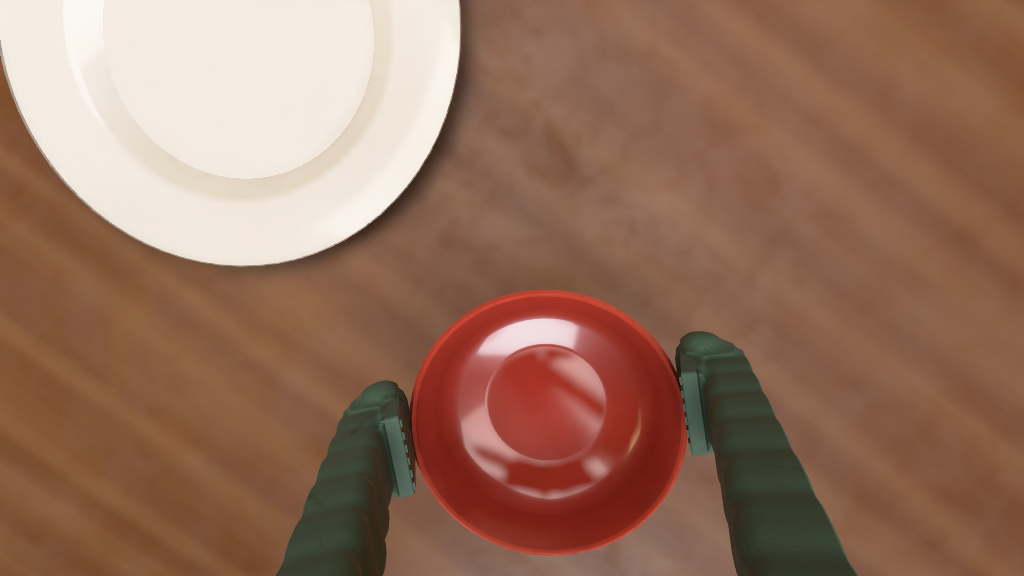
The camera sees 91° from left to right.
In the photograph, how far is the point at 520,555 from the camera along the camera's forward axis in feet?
1.162

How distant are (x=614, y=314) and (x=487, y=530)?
11.4 centimetres

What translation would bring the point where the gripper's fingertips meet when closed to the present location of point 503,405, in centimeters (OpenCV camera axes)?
(-1.8, 0.7, 2.0)

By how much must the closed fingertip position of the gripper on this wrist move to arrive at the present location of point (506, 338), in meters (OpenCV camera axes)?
(-0.016, -0.027, 0.013)

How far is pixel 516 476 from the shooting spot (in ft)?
0.817

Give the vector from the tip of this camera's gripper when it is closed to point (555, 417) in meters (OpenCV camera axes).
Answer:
(0.007, 0.012, 0.019)

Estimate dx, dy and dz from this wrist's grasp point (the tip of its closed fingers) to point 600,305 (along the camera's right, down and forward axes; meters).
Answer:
(0.023, -0.044, -0.019)

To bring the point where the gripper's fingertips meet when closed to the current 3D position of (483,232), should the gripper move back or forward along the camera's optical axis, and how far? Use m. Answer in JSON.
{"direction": "forward", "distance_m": 0.097}

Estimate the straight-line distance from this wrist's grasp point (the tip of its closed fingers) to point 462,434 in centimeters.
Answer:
4.7

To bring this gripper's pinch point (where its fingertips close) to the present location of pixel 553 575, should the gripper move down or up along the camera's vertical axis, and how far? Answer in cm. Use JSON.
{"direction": "down", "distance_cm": 15.1}

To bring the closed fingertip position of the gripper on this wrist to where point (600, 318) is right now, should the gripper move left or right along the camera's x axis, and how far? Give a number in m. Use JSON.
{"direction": "right", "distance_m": 0.026}

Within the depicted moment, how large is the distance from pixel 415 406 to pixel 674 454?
11.4 centimetres

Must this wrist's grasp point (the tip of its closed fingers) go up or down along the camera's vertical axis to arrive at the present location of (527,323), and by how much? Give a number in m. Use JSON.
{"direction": "up", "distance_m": 0.034}

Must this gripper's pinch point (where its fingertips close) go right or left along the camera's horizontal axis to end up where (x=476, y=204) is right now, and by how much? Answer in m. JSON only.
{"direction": "left", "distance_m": 0.036}

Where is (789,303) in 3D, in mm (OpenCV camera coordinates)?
(177, 10, 322)

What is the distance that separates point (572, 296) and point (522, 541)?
0.376 feet

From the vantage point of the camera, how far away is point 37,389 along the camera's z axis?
13.94 inches

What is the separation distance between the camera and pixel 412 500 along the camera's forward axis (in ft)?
1.156

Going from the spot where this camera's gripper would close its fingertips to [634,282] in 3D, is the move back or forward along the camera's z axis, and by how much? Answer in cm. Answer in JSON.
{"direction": "forward", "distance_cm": 9.7}

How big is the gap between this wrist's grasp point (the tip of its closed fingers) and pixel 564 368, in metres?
0.023
